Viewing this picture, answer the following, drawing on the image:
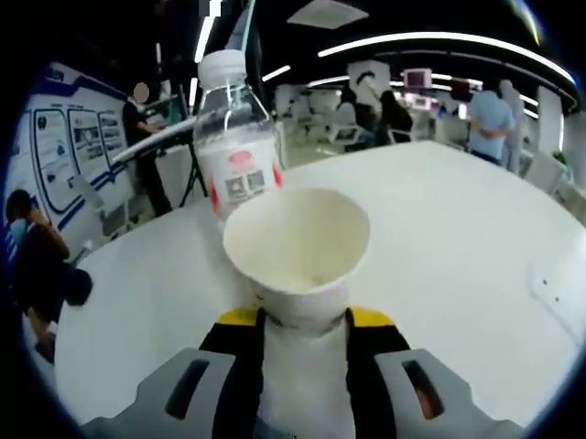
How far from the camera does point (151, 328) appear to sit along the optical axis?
11.3 centimetres

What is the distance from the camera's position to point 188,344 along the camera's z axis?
108 mm

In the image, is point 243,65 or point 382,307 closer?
point 243,65

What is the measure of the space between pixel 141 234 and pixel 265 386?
308mm

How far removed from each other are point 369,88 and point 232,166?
11.826 ft

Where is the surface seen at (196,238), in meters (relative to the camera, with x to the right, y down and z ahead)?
(-0.137, 0.020, 0.224)

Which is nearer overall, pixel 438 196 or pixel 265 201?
pixel 265 201

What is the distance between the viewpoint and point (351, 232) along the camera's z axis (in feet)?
0.315

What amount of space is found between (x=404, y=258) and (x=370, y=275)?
42mm

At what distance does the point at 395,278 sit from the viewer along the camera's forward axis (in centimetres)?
14.7

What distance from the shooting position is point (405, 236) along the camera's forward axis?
0.622 feet

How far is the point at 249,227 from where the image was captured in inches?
4.11

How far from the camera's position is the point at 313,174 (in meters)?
0.363

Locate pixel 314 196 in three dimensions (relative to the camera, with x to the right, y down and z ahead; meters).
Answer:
(0.007, -0.015, 0.111)

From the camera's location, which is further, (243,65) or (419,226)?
(419,226)

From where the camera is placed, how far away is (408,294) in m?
0.131

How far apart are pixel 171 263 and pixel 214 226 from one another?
80 mm

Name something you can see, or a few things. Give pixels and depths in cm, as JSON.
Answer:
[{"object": "cream paper cup", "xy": [298, 251], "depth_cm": 12.1}, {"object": "bottle", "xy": [236, 146], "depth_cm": 10.5}]
